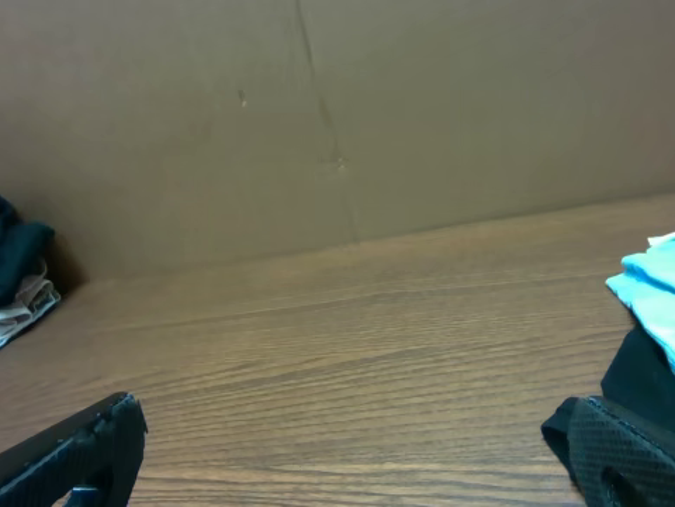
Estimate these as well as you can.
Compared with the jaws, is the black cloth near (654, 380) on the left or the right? right
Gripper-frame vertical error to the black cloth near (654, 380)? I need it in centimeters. down by 12.5
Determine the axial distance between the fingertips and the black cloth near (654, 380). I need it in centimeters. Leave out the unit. 16.0
